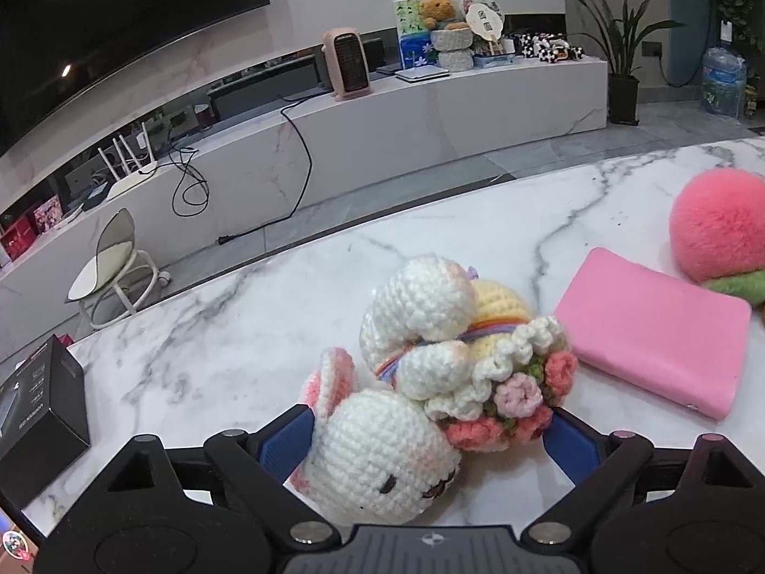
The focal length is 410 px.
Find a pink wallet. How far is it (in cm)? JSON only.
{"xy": [653, 329], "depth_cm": 18.0}
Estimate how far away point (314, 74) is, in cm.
126.2
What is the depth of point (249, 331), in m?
0.253
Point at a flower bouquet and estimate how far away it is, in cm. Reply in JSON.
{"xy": [519, 396], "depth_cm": 12.3}
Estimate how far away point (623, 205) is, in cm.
30.1
